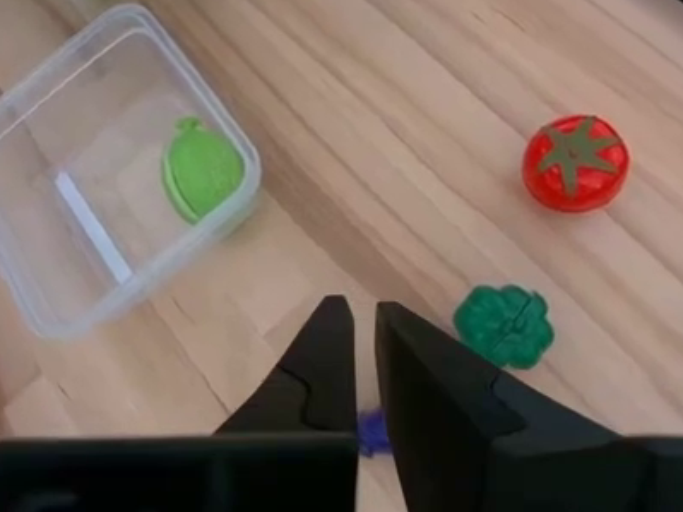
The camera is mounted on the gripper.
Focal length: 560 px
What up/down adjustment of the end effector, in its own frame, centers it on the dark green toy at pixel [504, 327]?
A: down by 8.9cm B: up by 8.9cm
A
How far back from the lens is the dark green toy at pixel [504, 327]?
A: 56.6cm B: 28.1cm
B
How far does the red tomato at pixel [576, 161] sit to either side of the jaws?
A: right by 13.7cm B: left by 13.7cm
A
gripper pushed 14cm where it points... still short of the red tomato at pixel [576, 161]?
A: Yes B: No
A
